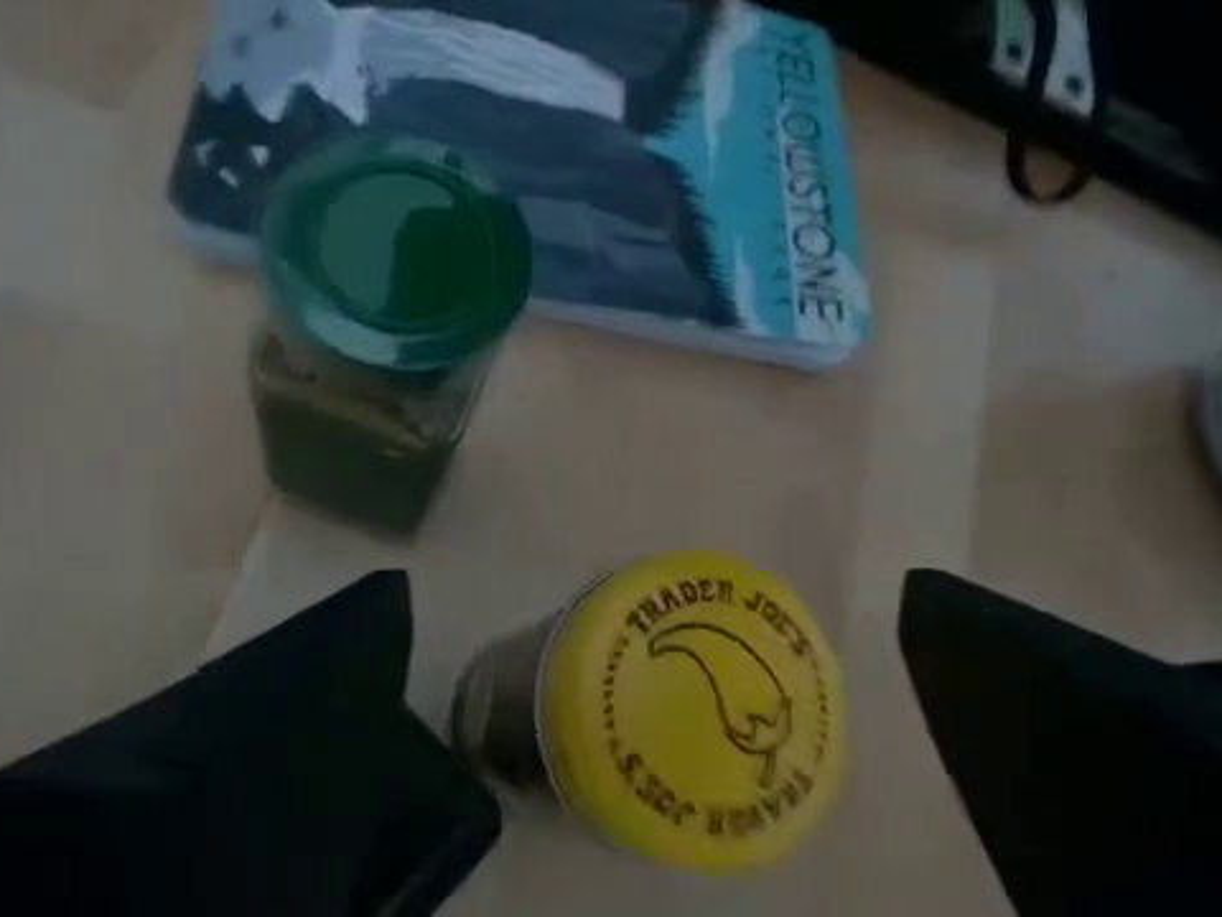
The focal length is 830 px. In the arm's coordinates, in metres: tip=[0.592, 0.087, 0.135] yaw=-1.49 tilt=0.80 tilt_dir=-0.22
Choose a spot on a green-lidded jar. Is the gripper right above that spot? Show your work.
Green-lidded jar: pixel (390, 322)
Where the gripper would land: (617, 629)
Error right in the picture ≈ -0.037 m
Error up in the picture ≈ 0.046 m
Picture right, in the arm's axes = (cos(yaw), sin(yaw)) = (cos(-1.49), sin(-1.49)) = (0.081, -0.997)
Picture up, in the arm's axes = (-sin(yaw), cos(yaw)) = (0.997, 0.081)
Move = error right × picture right + error up × picture up = -0.037 × (0.081, -0.997) + 0.046 × (0.997, 0.081) = (0.043, 0.041) m
Target = tip + move = (0.592, 0.087) + (0.043, 0.041) = (0.635, 0.128) m
Length of the move = √(0.043² + 0.041²) = 0.059 m
Lined up (within 0.02 m)? 0.059 ≥ 0.02, so no
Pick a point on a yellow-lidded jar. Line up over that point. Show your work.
Yellow-lidded jar: pixel (688, 714)
Where the gripper would land: (617, 629)
Error right in the picture ≈ 0.011 m
Error up in the picture ≈ -0.012 m
Picture right, in the arm's axes = (cos(yaw), sin(yaw)) = (cos(-1.49), sin(-1.49)) = (0.081, -0.997)
Picture up, in the arm's axes = (-sin(yaw), cos(yaw)) = (0.997, 0.081)
Move = error right × picture right + error up × picture up = 0.011 × (0.081, -0.997) + (-0.012) × (0.997, 0.081) = (-0.011, -0.012) m
Target = tip + move = (0.592, 0.087) + (-0.011, -0.012) = (0.581, 0.075) m
Length of the move = √((-0.011)² + (-0.012)²) = 0.016 m
Lined up before moving (within 0.02 m)? 0.016 < 0.02, so yes
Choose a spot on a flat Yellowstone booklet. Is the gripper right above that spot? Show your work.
Flat Yellowstone booklet: pixel (551, 141)
Where the gripper would land: (617, 629)
Error right in the picture ≈ 0.010 m (measured parallel to the ground, though from here the point appears left of the landing spot)
Error up in the picture ≈ 0.179 m
Picture right, in the arm's axes = (cos(yaw), sin(yaw)) = (cos(-1.49), sin(-1.49)) = (0.081, -0.997)
Picture up, in the arm's axes = (-sin(yaw), cos(yaw)) = (0.997, 0.081)
Move = error right × picture right + error up × picture up = 0.010 × (0.081, -0.997) + 0.179 × (0.997, 0.081) = (0.179, 0.005) m
Target = tip + move = (0.592, 0.087) + (0.179, 0.005) = (0.771, 0.092) m
Length of the move = √(0.179² + 0.005²) = 0.179 m
Lined up (within 0.02 m)? 0.179 ≥ 0.02, so no
